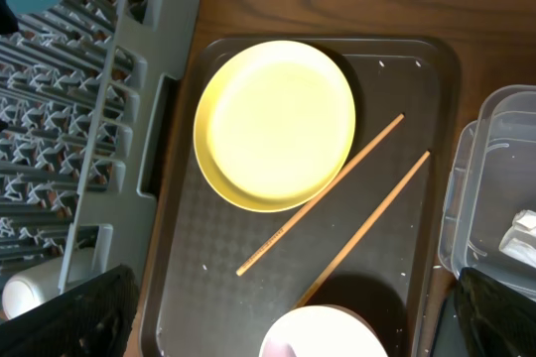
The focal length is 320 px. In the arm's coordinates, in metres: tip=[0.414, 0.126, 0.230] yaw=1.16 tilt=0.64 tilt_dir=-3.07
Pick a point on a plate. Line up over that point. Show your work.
Plate: at (273, 127)
Going straight down, the gripper lands at: (372, 242)
Error right in the picture ≈ -0.104 m
Error up in the picture ≈ 0.124 m
Picture right, in the arm's axes = (cos(yaw), sin(yaw)) = (cos(1.16), sin(1.16)) = (0.399, 0.917)
Picture up, in the arm's axes = (-sin(yaw), cos(yaw)) = (-0.917, 0.399)
Move = error right × picture right + error up × picture up = -0.104 × (0.399, 0.917) + 0.124 × (-0.917, 0.399) = (-0.155, -0.046) m
New position = tip + move = (0.414, 0.126) + (-0.155, -0.046) = (0.259, 0.080) m
Length of the move = √((-0.155)² + (-0.046)²) = 0.162 m
Lined up before moving (within 0.02 m)? 0.162 ≥ 0.02, so no
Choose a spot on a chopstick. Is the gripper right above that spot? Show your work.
Chopstick: at (298, 216)
Going straight down, the gripper lands at: (372, 242)
Error right in the picture ≈ -0.076 m
Error up in the picture ≈ 0.026 m
Picture right, in the arm's axes = (cos(yaw), sin(yaw)) = (cos(1.16), sin(1.16)) = (0.399, 0.917)
Picture up, in the arm's axes = (-sin(yaw), cos(yaw)) = (-0.917, 0.399)
Move = error right × picture right + error up × picture up = -0.076 × (0.399, 0.917) + 0.026 × (-0.917, 0.399) = (-0.054, -0.059) m
New position = tip + move = (0.414, 0.126) + (-0.054, -0.059) = (0.360, 0.067) m
Length of the move = √((-0.054)² + (-0.059)²) = 0.080 m
Lined up (within 0.02 m)? 0.080 ≥ 0.02, so no
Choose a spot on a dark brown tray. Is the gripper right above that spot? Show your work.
Dark brown tray: at (211, 308)
Going straight down, the gripper lands at: (372, 242)
Error right in the picture ≈ -0.180 m
Error up in the picture ≈ -0.080 m
Picture right, in the arm's axes = (cos(yaw), sin(yaw)) = (cos(1.16), sin(1.16)) = (0.399, 0.917)
Picture up, in the arm's axes = (-sin(yaw), cos(yaw)) = (-0.917, 0.399)
Move = error right × picture right + error up × picture up = -0.180 × (0.399, 0.917) + (-0.080) × (-0.917, 0.399) = (0.002, -0.197) m
New position = tip + move = (0.414, 0.126) + (0.002, -0.197) = (0.416, -0.071) m
Length of the move = √(0.002² + (-0.197)²) = 0.197 m
Lined up (within 0.02 m)? 0.197 ≥ 0.02, so no
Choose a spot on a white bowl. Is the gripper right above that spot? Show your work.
White bowl: at (325, 331)
Going straight down, the gripper lands at: (372, 242)
Error right in the picture ≈ -0.046 m
Error up in the picture ≈ -0.084 m
Picture right, in the arm's axes = (cos(yaw), sin(yaw)) = (cos(1.16), sin(1.16)) = (0.399, 0.917)
Picture up, in the arm's axes = (-sin(yaw), cos(yaw)) = (-0.917, 0.399)
Move = error right × picture right + error up × picture up = -0.046 × (0.399, 0.917) + (-0.084) × (-0.917, 0.399) = (0.059, -0.076) m
New position = tip + move = (0.414, 0.126) + (0.059, -0.076) = (0.473, 0.050) m
Length of the move = √(0.059² + (-0.076)²) = 0.096 m
Lined up (within 0.02 m)? 0.096 ≥ 0.02, so no
